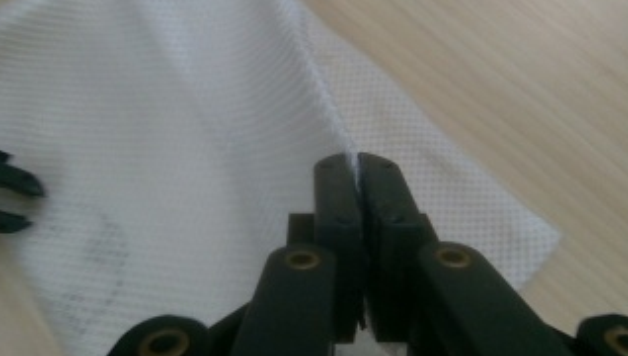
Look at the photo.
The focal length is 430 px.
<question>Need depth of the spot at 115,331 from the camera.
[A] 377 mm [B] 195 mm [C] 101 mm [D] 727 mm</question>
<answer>B</answer>
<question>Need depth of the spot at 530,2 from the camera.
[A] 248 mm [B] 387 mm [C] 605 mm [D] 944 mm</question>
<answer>A</answer>
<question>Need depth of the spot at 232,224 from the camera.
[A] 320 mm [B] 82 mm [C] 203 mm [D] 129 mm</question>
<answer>C</answer>
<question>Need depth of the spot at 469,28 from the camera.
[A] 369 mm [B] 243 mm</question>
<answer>B</answer>
